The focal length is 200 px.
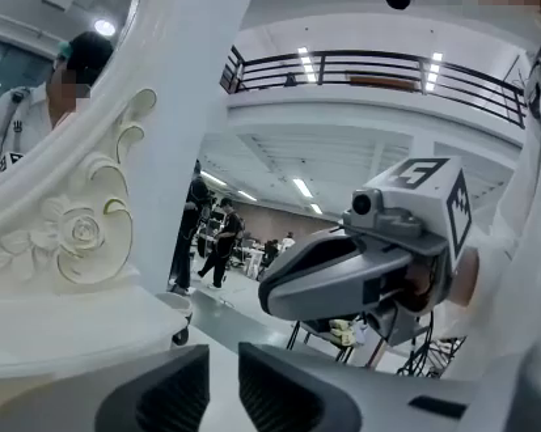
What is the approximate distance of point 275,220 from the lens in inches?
227.10

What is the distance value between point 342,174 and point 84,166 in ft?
14.800

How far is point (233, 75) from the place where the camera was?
2944 mm

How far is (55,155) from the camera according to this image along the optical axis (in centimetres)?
13.9

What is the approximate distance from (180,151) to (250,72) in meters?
3.636

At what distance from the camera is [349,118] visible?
2.233 meters

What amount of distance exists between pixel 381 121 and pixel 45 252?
8.746ft

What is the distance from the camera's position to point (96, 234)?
0.195 m

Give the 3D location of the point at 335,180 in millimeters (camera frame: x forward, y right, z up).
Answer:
(4594, 1485, 825)

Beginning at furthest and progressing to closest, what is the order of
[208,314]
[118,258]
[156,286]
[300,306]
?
1. [208,314]
2. [156,286]
3. [118,258]
4. [300,306]

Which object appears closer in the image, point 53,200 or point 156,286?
point 53,200

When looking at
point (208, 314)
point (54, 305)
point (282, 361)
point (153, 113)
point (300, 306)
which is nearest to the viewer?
point (282, 361)

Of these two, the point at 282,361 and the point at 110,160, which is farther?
the point at 110,160

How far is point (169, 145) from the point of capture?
35.2 centimetres

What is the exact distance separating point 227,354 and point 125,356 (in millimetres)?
232

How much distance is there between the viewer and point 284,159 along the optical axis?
13.943 feet

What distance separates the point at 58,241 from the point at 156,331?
0.568ft

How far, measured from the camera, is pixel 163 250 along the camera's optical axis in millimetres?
375

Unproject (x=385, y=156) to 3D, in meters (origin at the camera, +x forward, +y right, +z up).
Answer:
(3.055, 1.819, 0.959)

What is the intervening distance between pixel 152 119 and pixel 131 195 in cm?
14.4

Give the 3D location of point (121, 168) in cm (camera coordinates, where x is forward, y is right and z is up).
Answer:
(23.1, -20.6, 7.8)

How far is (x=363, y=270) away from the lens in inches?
4.79

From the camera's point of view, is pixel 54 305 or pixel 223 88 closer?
pixel 54 305
